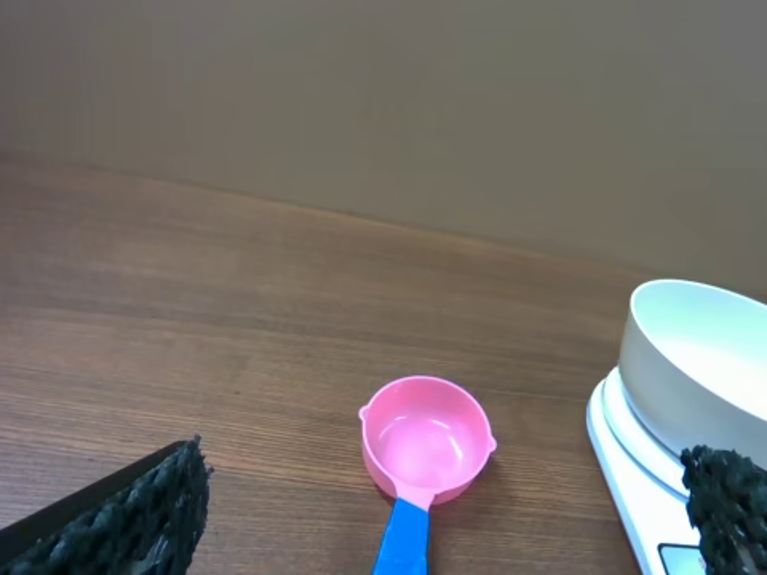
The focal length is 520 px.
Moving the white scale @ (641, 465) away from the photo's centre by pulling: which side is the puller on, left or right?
right
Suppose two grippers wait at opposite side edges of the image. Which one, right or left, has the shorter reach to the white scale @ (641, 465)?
right
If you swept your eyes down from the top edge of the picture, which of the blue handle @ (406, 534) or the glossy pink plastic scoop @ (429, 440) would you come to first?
the glossy pink plastic scoop
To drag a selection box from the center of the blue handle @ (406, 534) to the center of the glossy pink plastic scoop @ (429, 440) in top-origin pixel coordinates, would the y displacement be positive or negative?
negative
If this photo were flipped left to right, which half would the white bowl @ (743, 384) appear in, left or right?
left
